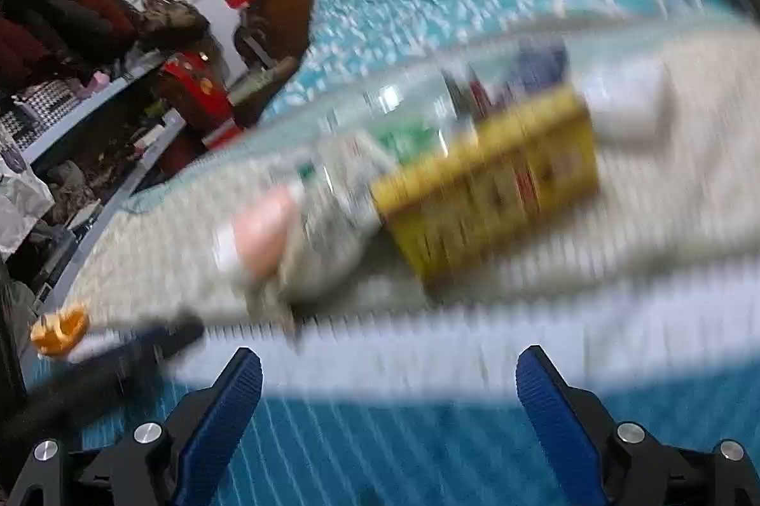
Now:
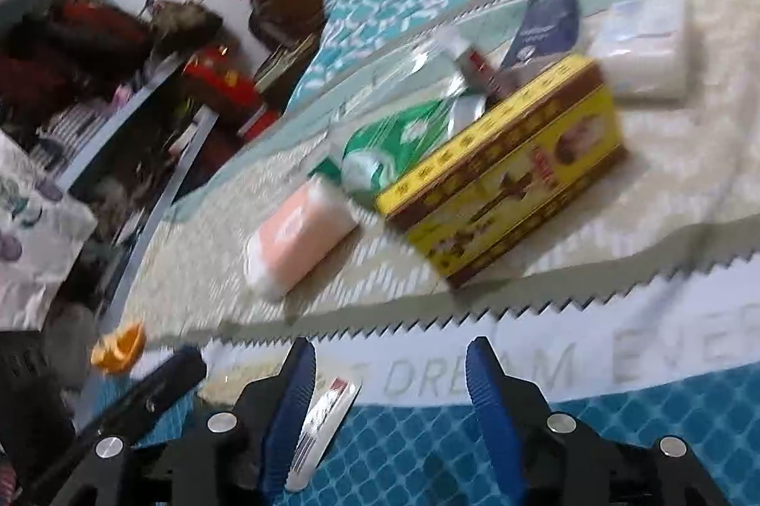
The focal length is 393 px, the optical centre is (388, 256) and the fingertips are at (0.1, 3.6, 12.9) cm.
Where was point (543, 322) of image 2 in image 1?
[518, 321]
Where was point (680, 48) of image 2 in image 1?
[655, 104]
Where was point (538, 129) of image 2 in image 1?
[528, 152]
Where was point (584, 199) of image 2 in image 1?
[556, 221]
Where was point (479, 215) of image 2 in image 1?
[464, 222]
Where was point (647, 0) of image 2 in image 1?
[630, 61]
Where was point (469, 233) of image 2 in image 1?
[452, 237]
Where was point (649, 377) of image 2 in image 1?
[616, 372]
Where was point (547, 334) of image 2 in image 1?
[522, 331]
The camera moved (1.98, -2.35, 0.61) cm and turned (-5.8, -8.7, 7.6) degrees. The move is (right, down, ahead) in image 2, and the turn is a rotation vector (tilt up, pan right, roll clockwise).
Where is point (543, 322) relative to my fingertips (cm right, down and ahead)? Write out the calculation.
Match in image 1: (518, 321)
Lens distortion: small
With the camera's turn undone = (518, 321) rotated by (5.8, 8.7, -7.6) degrees = (592, 261)
Disparity in y = 261 − 322 = -61 px
Pixels from centre = 261 − 256 = 5 px
Depth = (focal length × move down − pixels from centre × move ahead) / disparity = (393 × (-2.35) − 5 × 0.61) / (-61) = (-923.55 − 3.05) / (-61) = -926.6 / (-61) = 15.2 cm
Right of the camera ≈ 6.4 cm
Down from the camera ≈ 2.7 cm
Offset = (right, down, depth) − fingertips = (6.4, 2.7, 15.2) − (0.1, 3.6, 12.9) = (6.3, -0.9, 2.3) cm
Between the fingers? no
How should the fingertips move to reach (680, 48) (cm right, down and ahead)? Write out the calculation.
Match in image 1: (655, 104)
Lens distortion: too large to triangulate
Estimated depth ≈ 14.5 cm
Right of the camera ≈ 15.8 cm
Down from the camera ≈ -11.2 cm
Offset = (right, down, depth) − fingertips = (15.8, -11.2, 14.5) − (0.1, 3.6, 12.9) = (15.7, -14.8, 1.6) cm
Between the fingers? no
